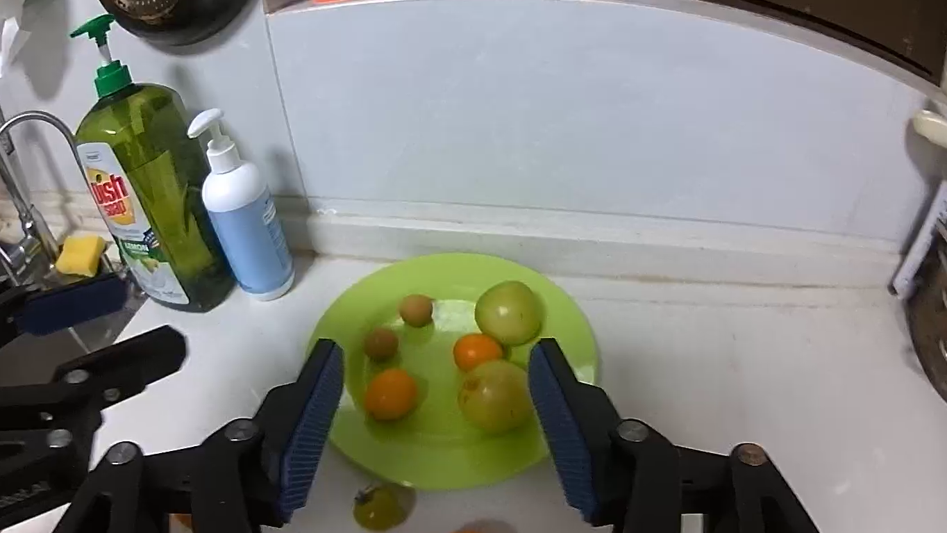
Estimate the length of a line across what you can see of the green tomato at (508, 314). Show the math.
True span: about 4.6 cm
Opposite edges: (486, 333), (534, 294)
Apparent span = sqrt((534 - 486)^2 + (333 - 294)^2) = 62 px
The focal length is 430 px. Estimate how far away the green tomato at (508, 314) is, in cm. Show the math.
Distance = focal length * true span / apparent span = 430 * 4.6 / 62 = 31.9 cm
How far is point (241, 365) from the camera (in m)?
0.33
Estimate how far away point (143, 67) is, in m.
0.36
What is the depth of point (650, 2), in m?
0.26
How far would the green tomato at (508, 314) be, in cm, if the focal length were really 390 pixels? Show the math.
Distance = focal length * true span / apparent span = 390 * 4.6 / 62 = 28.9 cm
